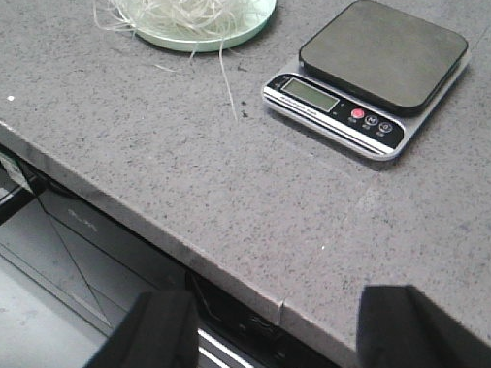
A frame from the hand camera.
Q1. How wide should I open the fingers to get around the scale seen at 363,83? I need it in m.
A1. 0.143

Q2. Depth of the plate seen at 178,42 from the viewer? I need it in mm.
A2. 508

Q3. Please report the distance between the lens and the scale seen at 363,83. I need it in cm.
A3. 45.3

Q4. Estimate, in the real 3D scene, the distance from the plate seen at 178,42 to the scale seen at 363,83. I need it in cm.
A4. 20.1

